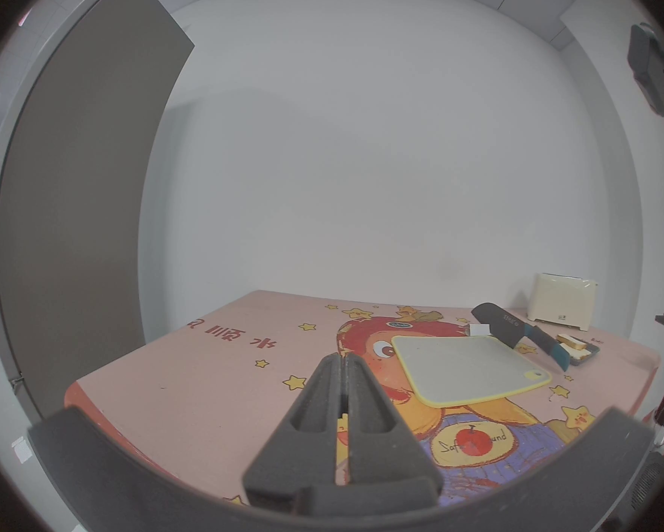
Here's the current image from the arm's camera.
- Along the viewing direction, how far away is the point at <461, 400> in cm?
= 18.8
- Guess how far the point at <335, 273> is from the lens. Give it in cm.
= 63.9
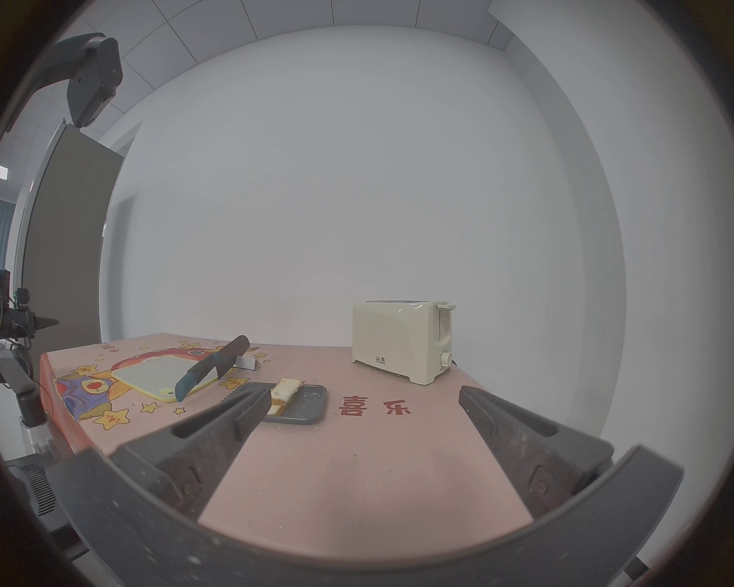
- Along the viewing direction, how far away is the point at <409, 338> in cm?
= 37.9
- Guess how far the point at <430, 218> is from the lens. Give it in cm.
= 66.4
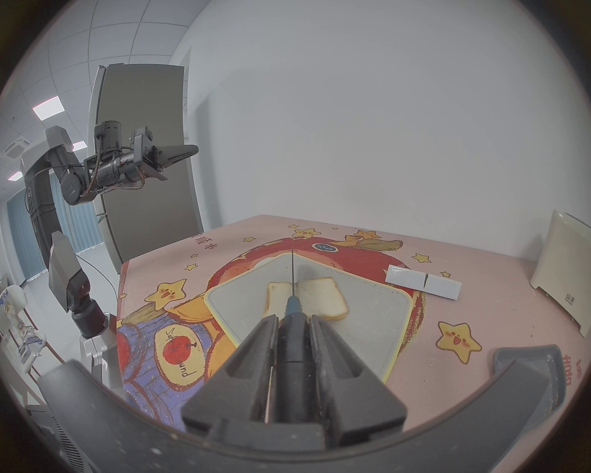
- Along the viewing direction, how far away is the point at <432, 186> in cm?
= 31.7
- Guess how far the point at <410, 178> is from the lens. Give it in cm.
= 34.7
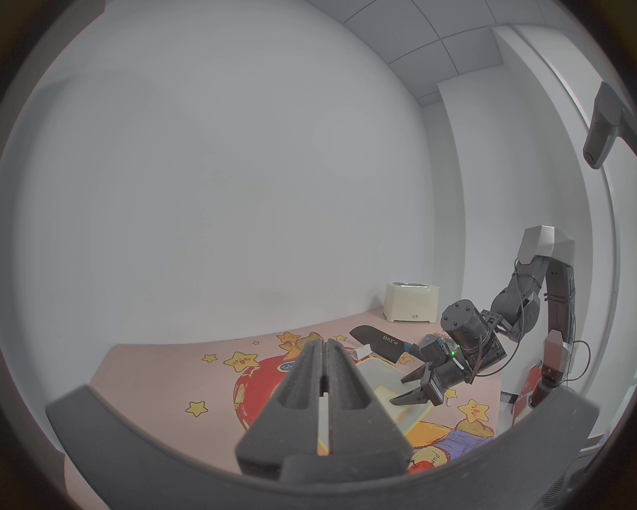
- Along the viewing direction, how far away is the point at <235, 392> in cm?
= 24.8
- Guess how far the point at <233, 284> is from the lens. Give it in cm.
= 45.3
